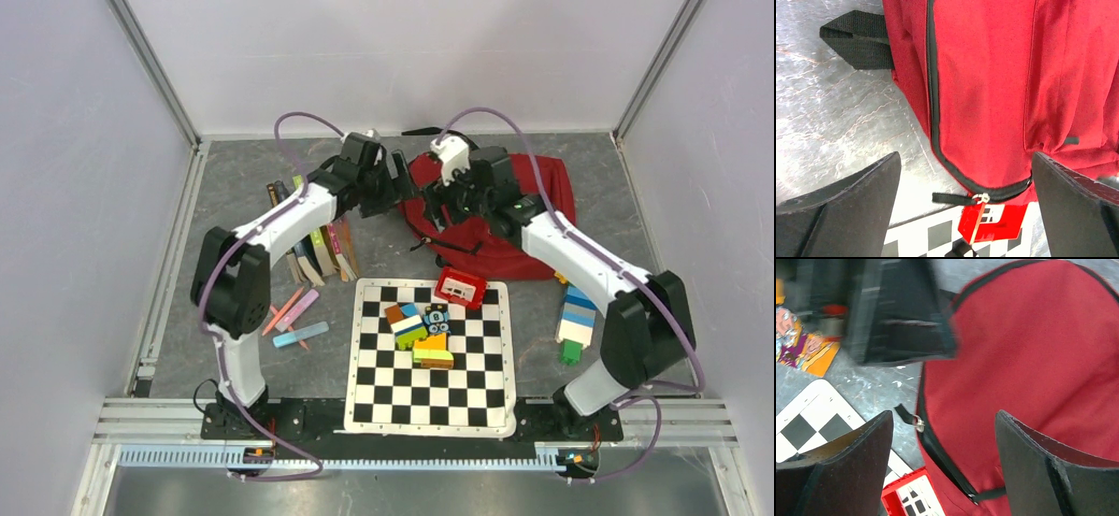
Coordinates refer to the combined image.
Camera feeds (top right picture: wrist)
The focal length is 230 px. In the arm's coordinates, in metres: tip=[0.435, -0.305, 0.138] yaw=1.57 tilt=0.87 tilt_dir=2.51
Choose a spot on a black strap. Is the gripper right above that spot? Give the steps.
Black strap: pixel (853, 37)
Going straight down, the gripper lands at: (935, 143)
Offset right in the picture ≈ -0.040 m
Offset up in the picture ≈ 0.086 m
Picture right, in the arm's axes = (cos(yaw), sin(yaw)) = (cos(1.57), sin(1.57)) = (0.001, 1.000)
Picture up, in the arm's axes = (-sin(yaw), cos(yaw)) = (-1.000, 0.001)
Move = offset right * picture right + offset up * picture up = -0.040 * (0.001, 1.000) + 0.086 * (-1.000, 0.001) = (-0.086, -0.040) m
New position = tip + move = (0.435, -0.305) + (-0.086, -0.040) = (0.349, -0.345) m
Distance to move = sqrt((-0.086)^2 + (-0.040)^2) = 0.095 m
Lined up (within 0.02 m)? 0.095 >= 0.02, so no
